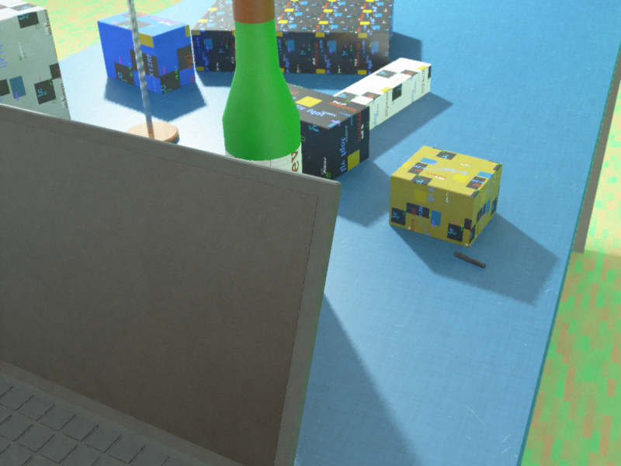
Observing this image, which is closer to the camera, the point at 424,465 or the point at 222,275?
the point at 222,275

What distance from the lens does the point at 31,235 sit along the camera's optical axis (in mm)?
481

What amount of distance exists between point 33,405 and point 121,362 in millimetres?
75

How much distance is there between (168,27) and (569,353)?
963mm

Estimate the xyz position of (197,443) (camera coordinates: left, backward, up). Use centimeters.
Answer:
(6.8, -44.0, -12.7)

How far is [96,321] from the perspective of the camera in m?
0.465

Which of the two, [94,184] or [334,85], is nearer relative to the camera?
[94,184]

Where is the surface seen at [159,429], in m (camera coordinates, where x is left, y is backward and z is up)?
(0.094, -0.453, -0.122)

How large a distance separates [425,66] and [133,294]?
598 mm

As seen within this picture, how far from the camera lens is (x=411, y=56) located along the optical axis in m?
1.070

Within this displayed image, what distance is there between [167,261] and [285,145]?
0.514ft

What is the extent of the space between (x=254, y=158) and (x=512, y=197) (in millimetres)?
298

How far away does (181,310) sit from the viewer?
43.3 cm

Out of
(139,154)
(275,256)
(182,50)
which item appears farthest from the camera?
(182,50)

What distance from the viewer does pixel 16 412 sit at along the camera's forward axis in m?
0.478

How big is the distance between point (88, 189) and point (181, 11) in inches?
36.41

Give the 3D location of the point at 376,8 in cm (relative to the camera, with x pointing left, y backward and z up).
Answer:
(-9.8, -107.4, 33.1)

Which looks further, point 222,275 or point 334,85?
point 334,85

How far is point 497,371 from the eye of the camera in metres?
0.516

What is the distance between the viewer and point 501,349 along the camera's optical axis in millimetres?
535

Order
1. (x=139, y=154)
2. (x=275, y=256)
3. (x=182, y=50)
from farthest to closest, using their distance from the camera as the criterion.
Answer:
(x=182, y=50) > (x=139, y=154) > (x=275, y=256)

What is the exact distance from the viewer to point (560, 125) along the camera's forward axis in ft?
2.813

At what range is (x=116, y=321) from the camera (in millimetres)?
457
